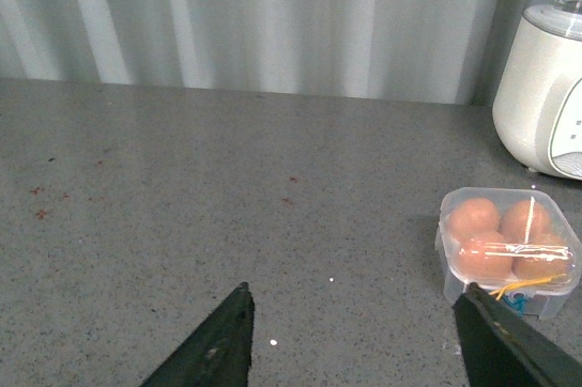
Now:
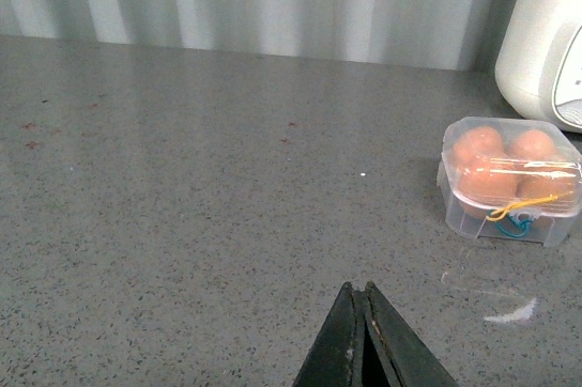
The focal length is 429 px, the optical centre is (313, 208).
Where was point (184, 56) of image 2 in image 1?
[185, 97]
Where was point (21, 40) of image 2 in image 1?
[26, 84]
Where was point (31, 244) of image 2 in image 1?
[45, 334]
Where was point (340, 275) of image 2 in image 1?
[342, 361]
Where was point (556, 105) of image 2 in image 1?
[553, 157]
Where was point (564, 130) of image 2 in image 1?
[561, 179]
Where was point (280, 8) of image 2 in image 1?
[279, 47]
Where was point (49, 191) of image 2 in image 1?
[60, 270]
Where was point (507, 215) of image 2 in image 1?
[503, 295]
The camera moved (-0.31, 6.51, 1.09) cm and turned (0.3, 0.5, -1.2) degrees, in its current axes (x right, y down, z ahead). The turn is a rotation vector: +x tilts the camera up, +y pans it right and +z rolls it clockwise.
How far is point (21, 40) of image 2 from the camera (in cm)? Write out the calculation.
In image 1: (26, 84)
Lens distortion: small
Corrected for the turn = (26, 84) rotated by (-0.3, -0.5, 1.2) degrees = (24, 80)
Shift in y = 80 − 40 = 40 px
Pixels from centre = 80 − 208 = -128 px
Depth = (focal length × move down − pixels from centre × move ahead) / shift = (429 × 6.51 − (-128) × 1.09) / 40 = (2792.79 − (-139.52)) / 40 = 2932.31 / 40 = 73.3 cm
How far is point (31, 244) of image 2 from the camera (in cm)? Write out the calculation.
In image 1: (45, 334)
Lens distortion: small
Corrected for the turn = (45, 334) rotated by (-0.3, -0.5, 1.2) degrees = (37, 331)
Shift in y = 331 − 244 = 87 px
Pixels from centre = 331 − 208 = 123 px
Depth = (focal length × move down − pixels from centre × move ahead) / shift = (429 × 6.51 − 123 × 1.09) / 87 = (2792.79 − 134.07) / 87 = 2658.72 / 87 = 30.6 cm
